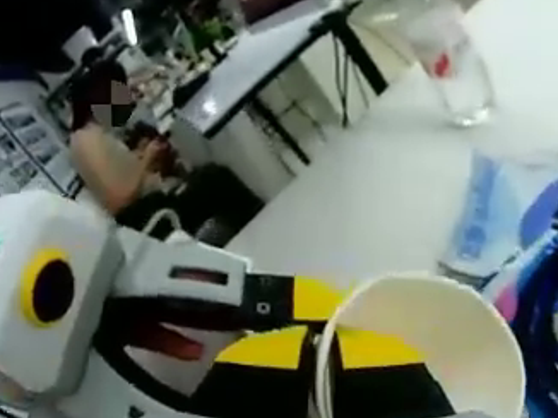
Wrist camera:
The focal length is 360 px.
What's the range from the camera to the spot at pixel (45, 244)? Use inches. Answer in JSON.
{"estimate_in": 3.9}
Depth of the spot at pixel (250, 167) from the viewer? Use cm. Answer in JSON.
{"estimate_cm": 166.4}
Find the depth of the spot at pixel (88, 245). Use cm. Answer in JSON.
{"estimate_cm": 12.0}
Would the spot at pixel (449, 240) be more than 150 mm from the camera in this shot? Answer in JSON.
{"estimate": true}
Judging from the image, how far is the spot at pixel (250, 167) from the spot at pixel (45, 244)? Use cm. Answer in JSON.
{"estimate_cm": 158.0}
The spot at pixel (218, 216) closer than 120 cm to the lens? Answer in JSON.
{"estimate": false}
